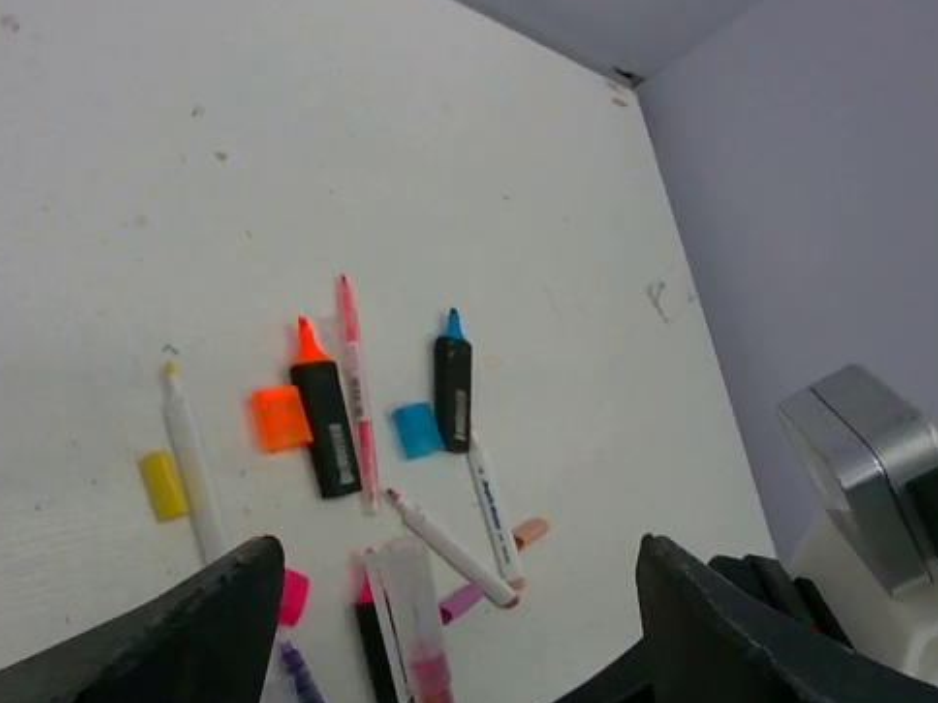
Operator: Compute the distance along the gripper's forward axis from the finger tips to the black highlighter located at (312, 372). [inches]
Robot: 8.2 in.
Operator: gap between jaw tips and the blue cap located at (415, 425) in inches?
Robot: 12.1 in.
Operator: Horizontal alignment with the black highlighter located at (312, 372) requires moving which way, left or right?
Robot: Left.
